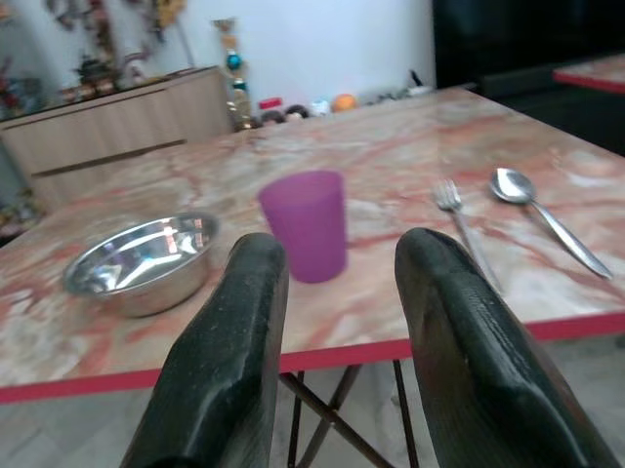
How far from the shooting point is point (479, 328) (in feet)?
0.20

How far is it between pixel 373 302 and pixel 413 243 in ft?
0.71

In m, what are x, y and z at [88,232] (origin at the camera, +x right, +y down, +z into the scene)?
(-0.348, -0.005, 0.595)

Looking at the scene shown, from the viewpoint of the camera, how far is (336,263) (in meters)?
0.33

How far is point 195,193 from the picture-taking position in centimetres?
65.1

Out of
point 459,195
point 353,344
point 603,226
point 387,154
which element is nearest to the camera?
point 353,344

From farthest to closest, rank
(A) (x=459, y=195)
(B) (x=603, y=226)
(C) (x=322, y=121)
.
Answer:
(C) (x=322, y=121) > (A) (x=459, y=195) > (B) (x=603, y=226)

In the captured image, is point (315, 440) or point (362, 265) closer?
point (362, 265)

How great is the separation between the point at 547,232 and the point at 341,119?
2.231 ft

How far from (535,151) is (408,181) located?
175 millimetres

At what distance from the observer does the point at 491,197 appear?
42.0 centimetres

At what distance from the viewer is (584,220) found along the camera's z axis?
1.135ft

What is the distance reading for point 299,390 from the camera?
0.64 meters

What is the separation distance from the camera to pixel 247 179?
26.15 inches

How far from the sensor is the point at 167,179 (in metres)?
0.78

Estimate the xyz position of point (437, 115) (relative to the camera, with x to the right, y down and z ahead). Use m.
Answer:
(0.248, -0.247, 0.802)

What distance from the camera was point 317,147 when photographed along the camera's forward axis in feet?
2.48

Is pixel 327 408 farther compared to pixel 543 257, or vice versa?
pixel 327 408

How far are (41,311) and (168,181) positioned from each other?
40.6 centimetres

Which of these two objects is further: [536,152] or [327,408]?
[327,408]

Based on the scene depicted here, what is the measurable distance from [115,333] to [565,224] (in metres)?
0.40

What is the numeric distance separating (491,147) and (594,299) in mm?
354

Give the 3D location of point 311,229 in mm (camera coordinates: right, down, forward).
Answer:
(-5, -5, 315)
